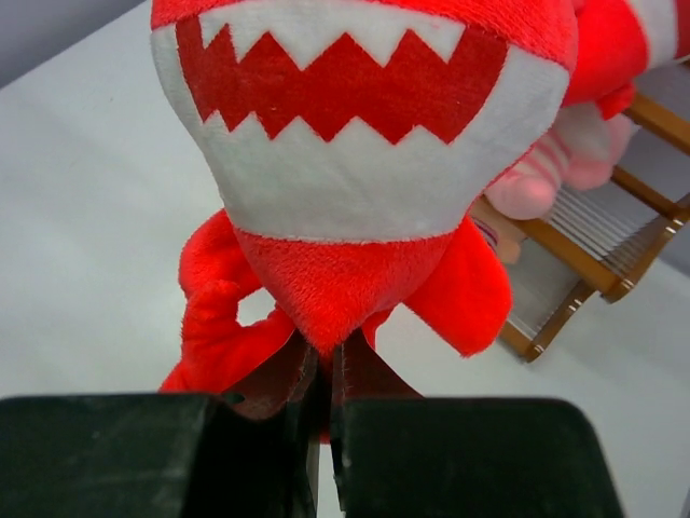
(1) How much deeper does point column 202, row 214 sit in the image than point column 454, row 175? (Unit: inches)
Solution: about 19.9 inches
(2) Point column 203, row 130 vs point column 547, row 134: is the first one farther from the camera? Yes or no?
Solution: no
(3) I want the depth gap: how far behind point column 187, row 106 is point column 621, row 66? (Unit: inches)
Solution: about 7.2 inches
